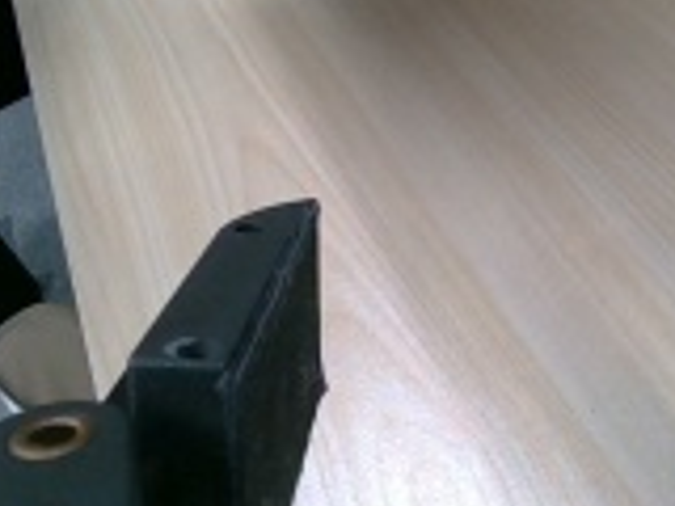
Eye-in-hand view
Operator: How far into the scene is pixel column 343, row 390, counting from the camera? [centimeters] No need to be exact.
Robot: About 22 cm.
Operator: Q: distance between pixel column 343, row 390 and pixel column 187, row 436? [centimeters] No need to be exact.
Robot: Somewhere around 15 cm.
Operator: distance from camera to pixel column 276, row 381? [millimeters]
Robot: Roughly 85 mm.
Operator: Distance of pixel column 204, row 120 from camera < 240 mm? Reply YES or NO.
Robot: NO.
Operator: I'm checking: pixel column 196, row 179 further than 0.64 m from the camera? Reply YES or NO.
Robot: NO.
